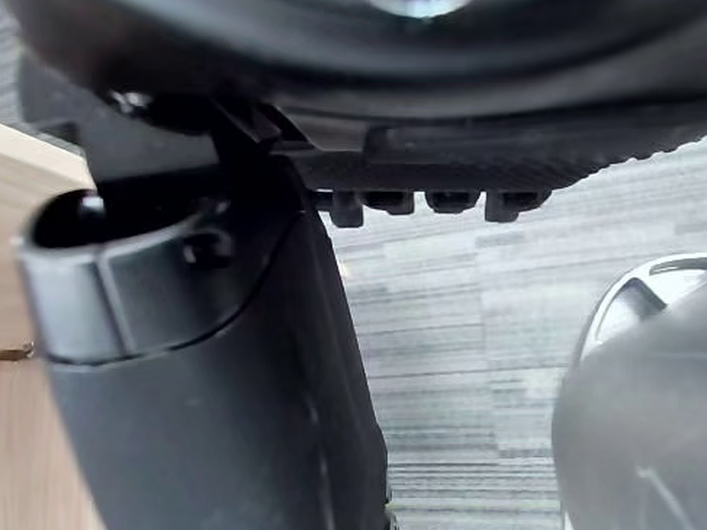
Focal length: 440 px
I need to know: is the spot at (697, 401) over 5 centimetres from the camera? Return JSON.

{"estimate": true}

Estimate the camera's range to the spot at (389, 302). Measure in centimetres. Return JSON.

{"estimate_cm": 59.6}

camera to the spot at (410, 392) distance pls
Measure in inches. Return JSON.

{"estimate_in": 22.3}

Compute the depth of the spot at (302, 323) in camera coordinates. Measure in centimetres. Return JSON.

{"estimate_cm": 5.9}

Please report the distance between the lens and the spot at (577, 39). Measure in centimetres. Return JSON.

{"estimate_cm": 4.2}

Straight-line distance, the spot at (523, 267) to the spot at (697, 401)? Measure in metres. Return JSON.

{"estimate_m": 0.429}

